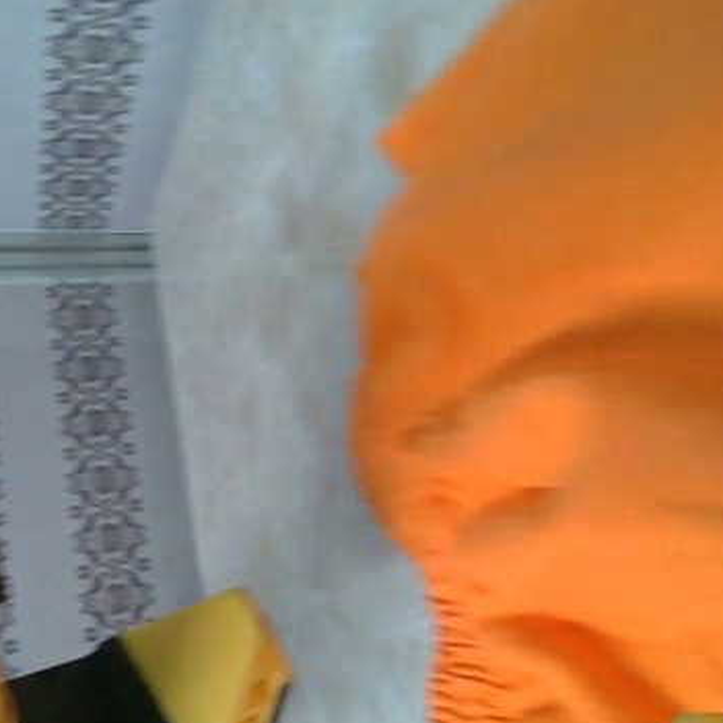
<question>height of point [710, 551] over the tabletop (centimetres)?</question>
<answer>5.0</answer>
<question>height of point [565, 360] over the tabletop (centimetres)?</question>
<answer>5.2</answer>
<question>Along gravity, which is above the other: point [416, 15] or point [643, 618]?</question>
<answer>point [643, 618]</answer>
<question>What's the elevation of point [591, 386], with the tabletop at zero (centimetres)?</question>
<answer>5.4</answer>
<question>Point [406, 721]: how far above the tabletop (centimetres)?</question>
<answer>0.0</answer>
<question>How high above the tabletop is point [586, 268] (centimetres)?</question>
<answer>4.9</answer>
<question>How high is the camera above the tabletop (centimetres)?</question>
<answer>16.9</answer>
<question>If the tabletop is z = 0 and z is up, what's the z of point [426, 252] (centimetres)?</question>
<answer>5.8</answer>
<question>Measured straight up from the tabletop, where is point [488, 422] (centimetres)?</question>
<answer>5.6</answer>
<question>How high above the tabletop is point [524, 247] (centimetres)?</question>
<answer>5.1</answer>
